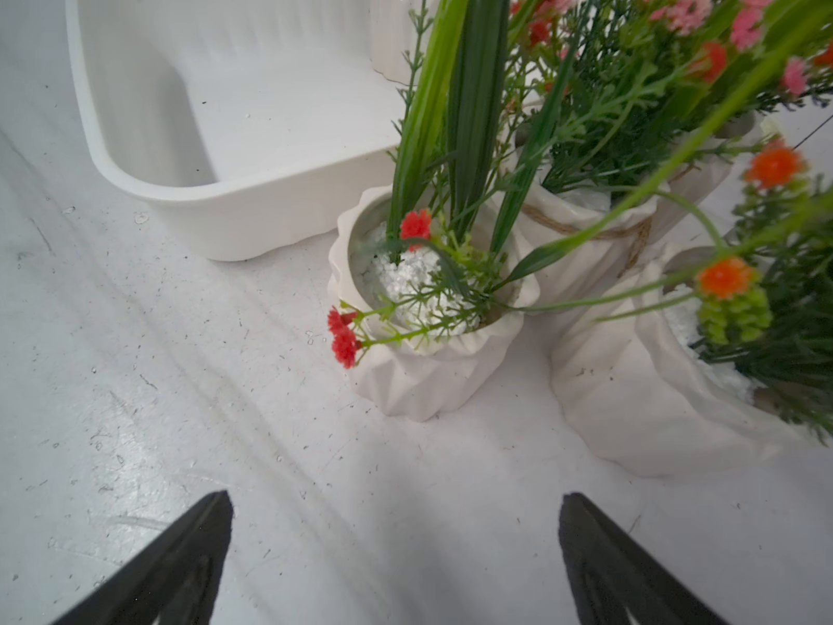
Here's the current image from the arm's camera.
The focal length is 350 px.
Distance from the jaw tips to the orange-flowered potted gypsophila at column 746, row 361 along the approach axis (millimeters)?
42 mm
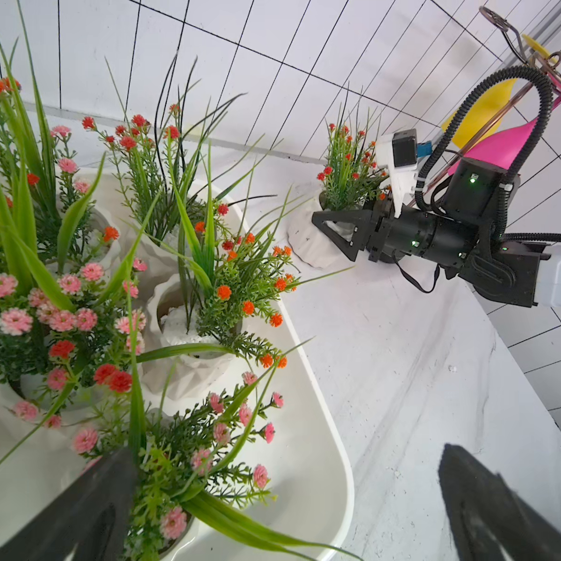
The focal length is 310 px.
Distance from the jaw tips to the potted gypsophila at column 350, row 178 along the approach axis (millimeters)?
358 mm
